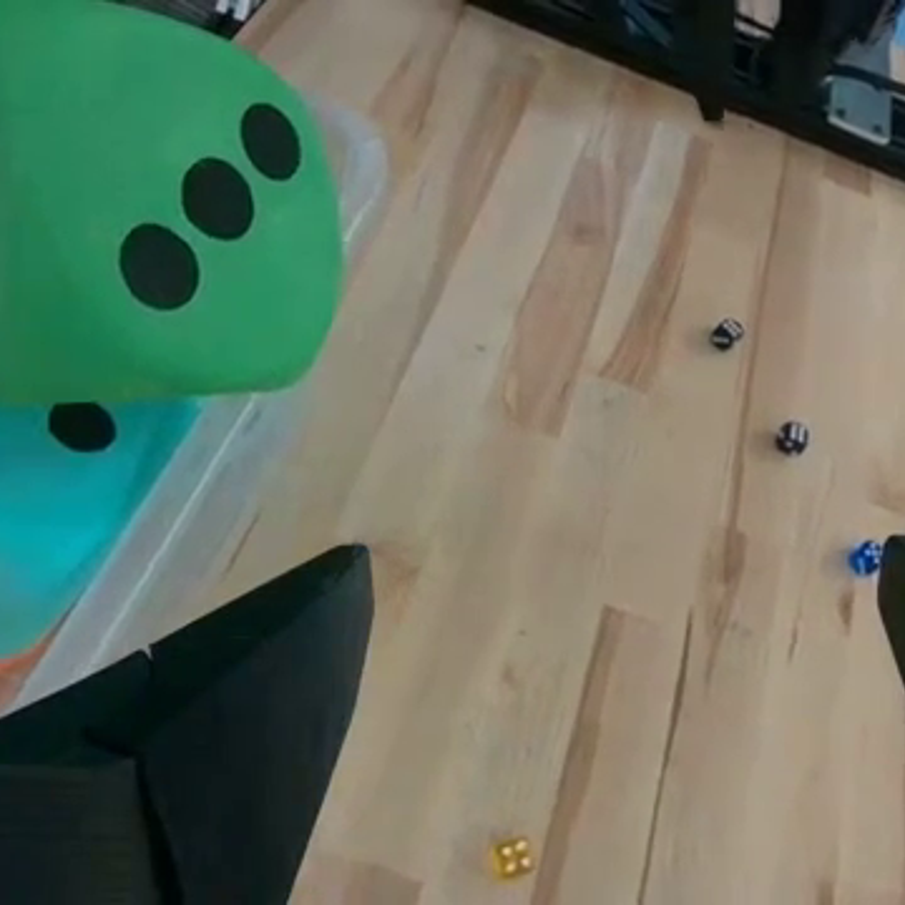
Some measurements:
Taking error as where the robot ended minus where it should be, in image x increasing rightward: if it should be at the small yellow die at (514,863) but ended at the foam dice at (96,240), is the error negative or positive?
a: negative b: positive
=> a
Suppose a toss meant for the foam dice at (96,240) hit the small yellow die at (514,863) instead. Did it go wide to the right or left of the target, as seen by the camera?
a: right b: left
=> a
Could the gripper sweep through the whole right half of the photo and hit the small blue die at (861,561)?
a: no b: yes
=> b
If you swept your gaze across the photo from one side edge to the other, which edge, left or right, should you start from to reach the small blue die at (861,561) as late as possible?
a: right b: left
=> b
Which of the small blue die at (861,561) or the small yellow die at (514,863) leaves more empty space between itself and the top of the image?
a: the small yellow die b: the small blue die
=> a
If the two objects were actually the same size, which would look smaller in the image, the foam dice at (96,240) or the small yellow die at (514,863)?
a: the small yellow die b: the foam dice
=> a
